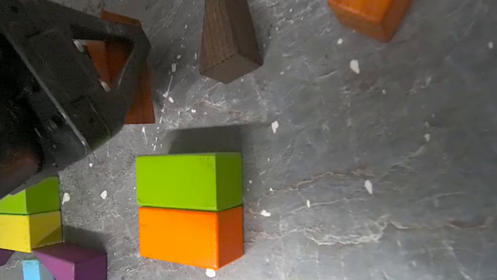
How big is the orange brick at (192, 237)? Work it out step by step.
Real size: about 6.4 cm
Edges: (140, 238), (243, 237)
Size in the image = sqrt((243 - 140)^2 + (238 - 237)^2) = 103 px
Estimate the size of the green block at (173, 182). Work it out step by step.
Real size: about 6.5 cm
Edges: (136, 184), (241, 181)
Size in the image = sqrt((241 - 136)^2 + (184 - 181)^2) = 105 px
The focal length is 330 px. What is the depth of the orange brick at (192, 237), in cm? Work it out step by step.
Depth = focal length * real size / size in the image = 330 * 6.4 / 103 = 20.5 cm
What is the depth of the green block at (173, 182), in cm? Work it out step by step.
Depth = focal length * real size / size in the image = 330 * 6.5 / 105 = 20.4 cm
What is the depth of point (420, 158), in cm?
15.5
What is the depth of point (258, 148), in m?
0.197
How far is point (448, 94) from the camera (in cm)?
14.8
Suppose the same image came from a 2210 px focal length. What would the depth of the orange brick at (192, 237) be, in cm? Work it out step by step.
Depth = focal length * real size / size in the image = 2210 * 6.4 / 103 = 137.3 cm
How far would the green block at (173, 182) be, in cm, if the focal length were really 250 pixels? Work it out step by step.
Depth = focal length * real size / size in the image = 250 * 6.5 / 105 = 15.5 cm
